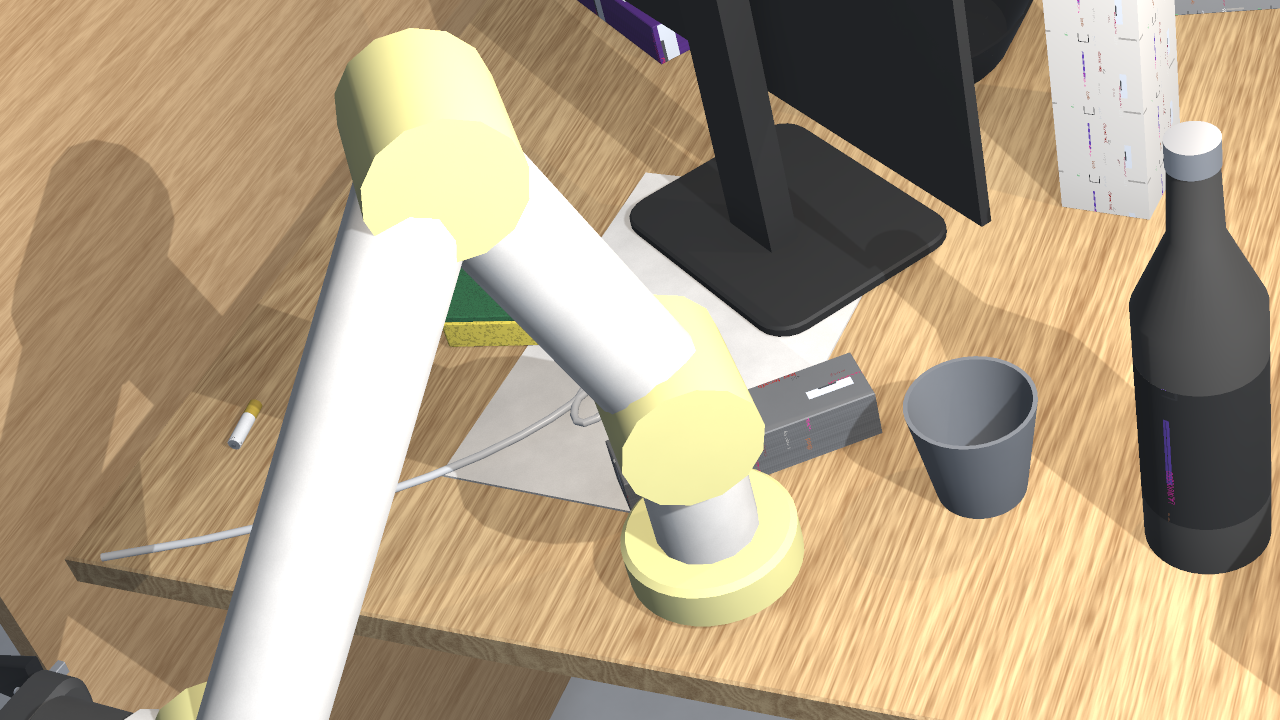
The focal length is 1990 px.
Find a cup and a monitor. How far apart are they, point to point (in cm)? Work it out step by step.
Cup: at (971, 418), depth ≈ 130.8 cm
Monitor: at (832, 200), depth ≈ 154.3 cm
Offset across the image ≈ 17.6 cm
Depth offset = 154.3 - 130.8 = 23.5 cm
Distance = √(offset across the image² + depth offset²) = √(17.6² + 23.5²) = 29.4 cm
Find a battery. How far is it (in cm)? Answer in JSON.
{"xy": [245, 424], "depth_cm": 149.8}
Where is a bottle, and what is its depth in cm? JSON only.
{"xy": [1202, 374], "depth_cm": 110.3}
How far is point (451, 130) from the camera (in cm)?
99.7
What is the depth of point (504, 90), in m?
1.782
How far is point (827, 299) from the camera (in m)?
1.457
